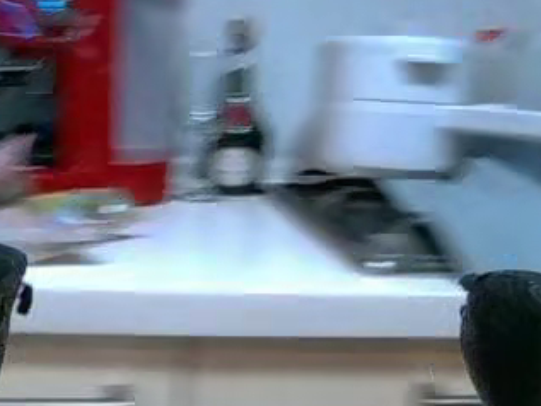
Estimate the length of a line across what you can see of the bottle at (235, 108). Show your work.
Actual size: about 23.4 cm
Opposite edges: (235, 21), (235, 195)
Size in pixels = 195 - 21 = 174 px
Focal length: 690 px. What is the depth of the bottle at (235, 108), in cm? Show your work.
Distance = focal length * actual size / size in pixels = 690 * 23.4 / 174 = 92.8 cm
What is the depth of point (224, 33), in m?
1.004
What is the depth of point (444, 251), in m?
0.572
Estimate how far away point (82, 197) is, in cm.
56.9
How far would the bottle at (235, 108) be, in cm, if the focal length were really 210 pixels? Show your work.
Distance = focal length * actual size / size in pixels = 210 * 23.4 / 174 = 28.2 cm
